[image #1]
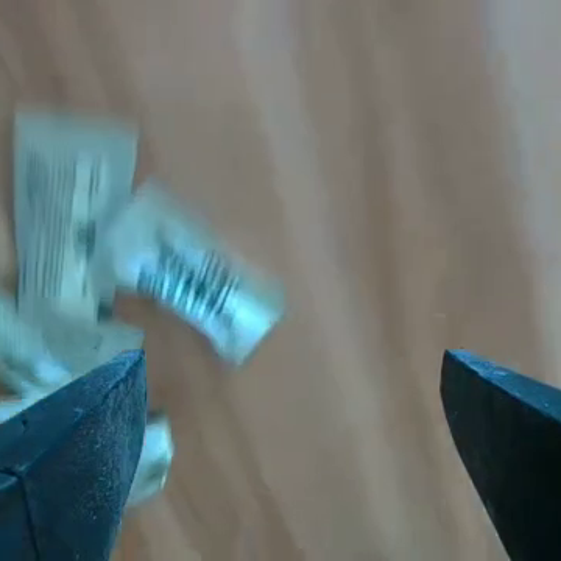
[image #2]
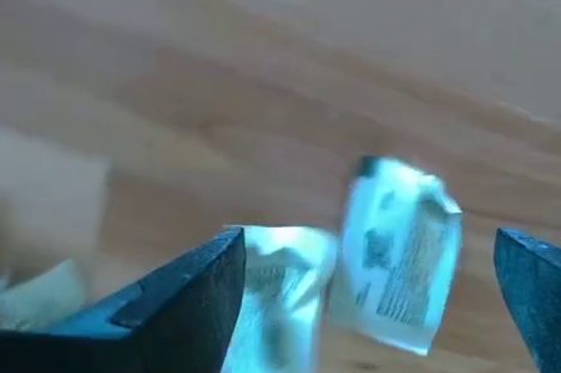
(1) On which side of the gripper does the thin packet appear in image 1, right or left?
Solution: left
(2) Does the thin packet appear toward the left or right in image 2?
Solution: right
